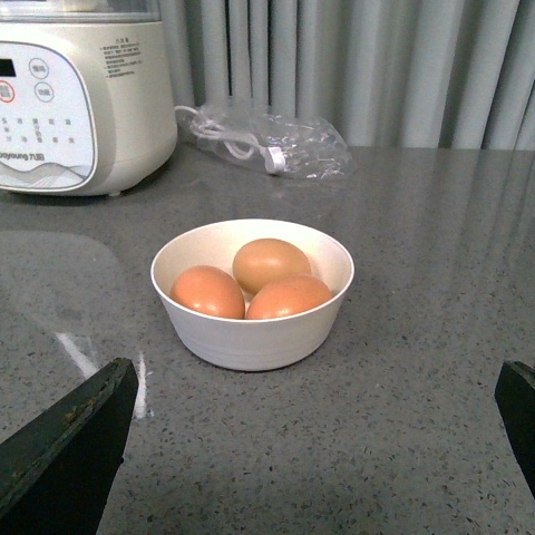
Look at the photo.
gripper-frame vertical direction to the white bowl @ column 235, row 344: Down.
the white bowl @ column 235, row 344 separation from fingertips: 0.13 meters.
